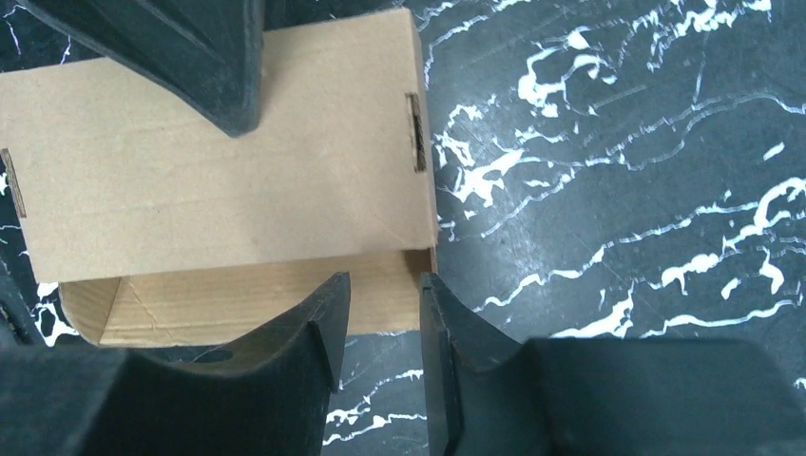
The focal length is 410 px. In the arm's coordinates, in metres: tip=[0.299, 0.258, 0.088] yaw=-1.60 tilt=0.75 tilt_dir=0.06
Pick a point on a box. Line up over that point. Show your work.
Box: pixel (191, 225)
Spot straight below the gripper: (397, 250)
Error right in the picture ≈ -0.084 m
Error up in the picture ≈ 0.018 m
Picture right, in the arm's axes = (cos(yaw), sin(yaw)) = (cos(-1.60), sin(-1.60)) = (-0.029, -1.000)
Picture up, in the arm's axes = (-sin(yaw), cos(yaw)) = (1.000, -0.029)
Move = error right × picture right + error up × picture up = -0.084 × (-0.029, -1.000) + 0.018 × (1.000, -0.029) = (0.020, 0.083) m
New position = tip + move = (0.299, 0.258) + (0.020, 0.083) = (0.319, 0.341) m
Length of the move = √(0.020² + 0.083²) = 0.085 m
Lined up already (within 0.02 m)? 0.085 ≥ 0.02, so no
